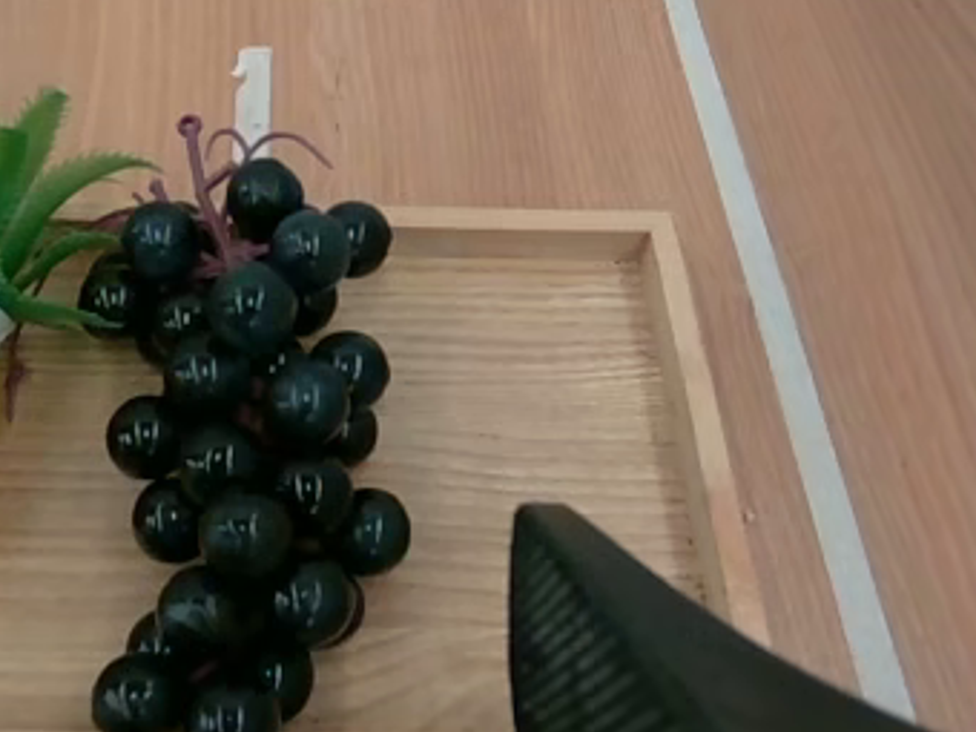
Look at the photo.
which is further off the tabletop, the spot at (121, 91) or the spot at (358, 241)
The spot at (358, 241)

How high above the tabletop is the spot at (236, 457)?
53 mm

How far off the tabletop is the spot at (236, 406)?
48 mm

